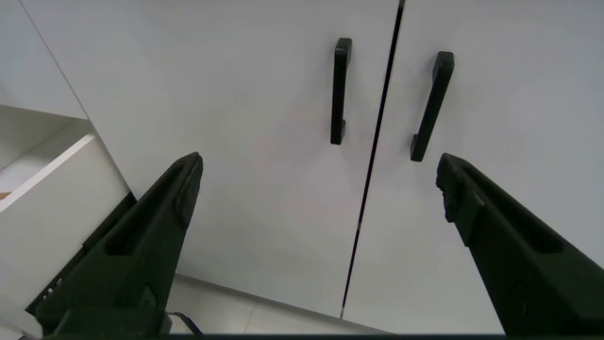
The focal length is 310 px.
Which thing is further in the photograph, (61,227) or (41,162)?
(41,162)

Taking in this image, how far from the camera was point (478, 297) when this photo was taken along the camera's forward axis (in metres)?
0.467

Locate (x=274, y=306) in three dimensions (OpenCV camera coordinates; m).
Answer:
(-0.059, 0.319, 0.731)

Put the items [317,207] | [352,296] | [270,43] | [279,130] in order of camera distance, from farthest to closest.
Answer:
1. [352,296]
2. [317,207]
3. [279,130]
4. [270,43]

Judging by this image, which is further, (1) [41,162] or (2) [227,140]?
(1) [41,162]

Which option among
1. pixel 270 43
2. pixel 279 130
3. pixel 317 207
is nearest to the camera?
pixel 270 43

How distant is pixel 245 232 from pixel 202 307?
0.346 m

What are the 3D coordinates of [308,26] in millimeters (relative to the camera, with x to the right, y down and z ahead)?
(8, -125, 262)

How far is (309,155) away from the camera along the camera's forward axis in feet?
1.191

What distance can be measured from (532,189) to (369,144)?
0.173 m

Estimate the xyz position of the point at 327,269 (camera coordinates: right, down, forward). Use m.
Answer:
(0.048, 0.169, 0.534)

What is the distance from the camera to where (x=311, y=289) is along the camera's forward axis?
60.1 cm

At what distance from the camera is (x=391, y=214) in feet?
1.299

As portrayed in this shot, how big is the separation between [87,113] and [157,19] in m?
0.216

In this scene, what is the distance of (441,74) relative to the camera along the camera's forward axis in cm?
24.0

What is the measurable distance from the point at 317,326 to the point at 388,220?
419 millimetres

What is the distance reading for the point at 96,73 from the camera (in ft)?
1.205

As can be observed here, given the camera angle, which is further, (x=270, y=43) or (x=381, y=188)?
(x=381, y=188)

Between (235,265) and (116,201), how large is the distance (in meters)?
0.250

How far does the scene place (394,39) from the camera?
254 mm

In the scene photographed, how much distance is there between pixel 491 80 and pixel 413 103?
0.063m

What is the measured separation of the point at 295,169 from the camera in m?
0.385

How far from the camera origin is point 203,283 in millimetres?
772
